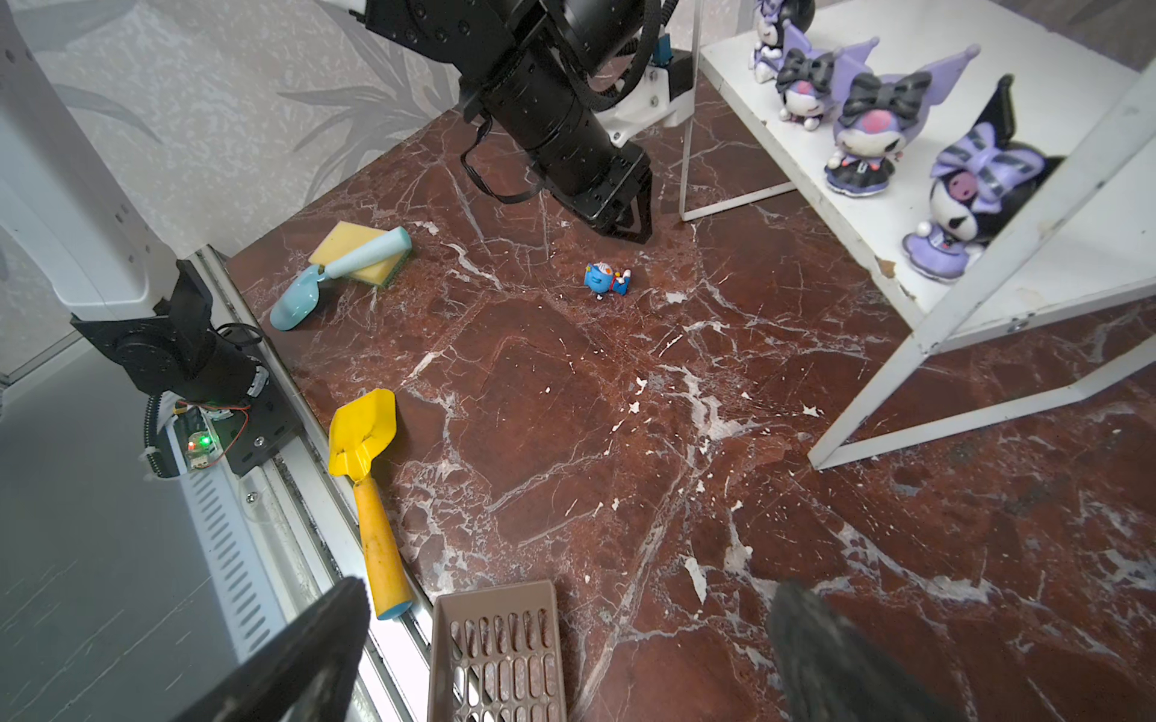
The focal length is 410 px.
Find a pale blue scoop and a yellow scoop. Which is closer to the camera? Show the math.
Pale blue scoop: at (294, 304), depth ~ 49.0 cm
Yellow scoop: at (363, 427), depth ~ 37.6 cm
Depths: 37.6 < 49.0
Closer: yellow scoop
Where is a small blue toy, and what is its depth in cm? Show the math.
Pixel: (604, 281)
Edges: (585, 274), (628, 283)
Size in the image = sqrt((628 - 585)**2 + (283 - 274)**2) = 44 px
Real size ~ 4.5 cm
Distance = focal length * real size / size in the image = 410 * 4.5 / 44 = 41.9 cm
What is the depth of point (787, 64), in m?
0.237
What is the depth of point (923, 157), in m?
0.230
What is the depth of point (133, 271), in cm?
29.6
